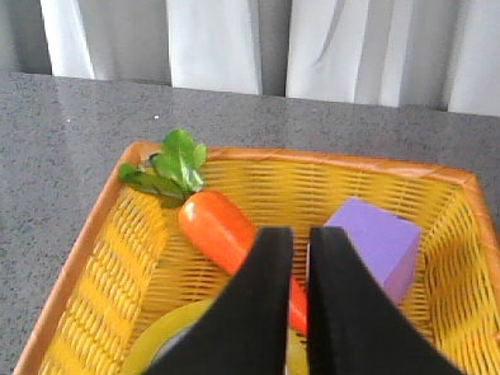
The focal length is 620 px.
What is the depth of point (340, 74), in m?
0.678
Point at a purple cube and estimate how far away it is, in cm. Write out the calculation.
Pixel: (383, 237)
Endpoints: (349, 199), (414, 274)
Apparent span = √((414 − 349)² + (274 − 199)²) = 99 px
Actual span ≈ 7.1 cm
Depth = focal length × actual span / apparent span = 620 × 7.1 / 99 = 44.5 cm
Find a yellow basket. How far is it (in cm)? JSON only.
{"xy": [132, 268], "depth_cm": 45.5}
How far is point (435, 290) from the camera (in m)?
0.473
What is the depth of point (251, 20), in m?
0.644
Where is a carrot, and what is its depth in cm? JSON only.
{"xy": [215, 224], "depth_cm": 45.7}
